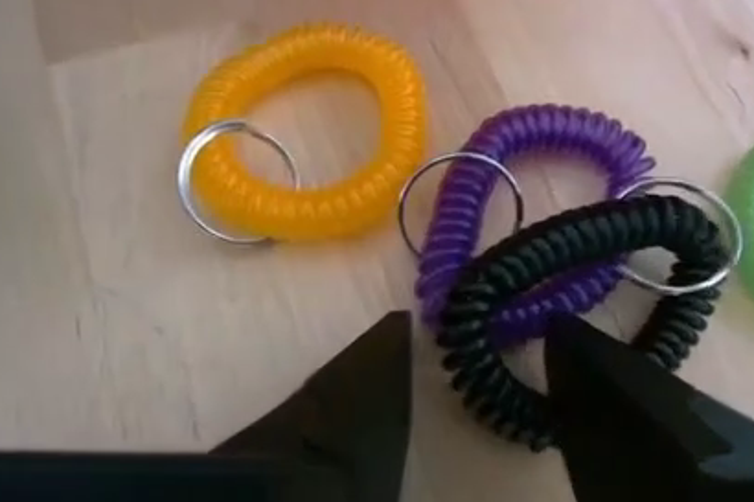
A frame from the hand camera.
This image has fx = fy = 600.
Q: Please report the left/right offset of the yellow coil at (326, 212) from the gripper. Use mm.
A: It's 31 millimetres to the left.
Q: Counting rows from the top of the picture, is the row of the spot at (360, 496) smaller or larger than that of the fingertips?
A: The row number is larger for the spot at (360, 496).
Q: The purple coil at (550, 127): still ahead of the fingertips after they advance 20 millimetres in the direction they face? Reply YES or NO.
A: YES
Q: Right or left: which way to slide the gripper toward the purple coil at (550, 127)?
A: From what I can see, right.
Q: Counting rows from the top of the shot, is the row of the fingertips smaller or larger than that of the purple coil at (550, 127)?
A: The row number is larger for the fingertips.
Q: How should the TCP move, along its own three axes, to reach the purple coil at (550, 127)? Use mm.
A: The gripper should go 20 millimetres to the right, 32 millimetres up and 39 millimetres forward.
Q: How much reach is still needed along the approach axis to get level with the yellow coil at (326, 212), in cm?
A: Around 2.8 centimetres to go.
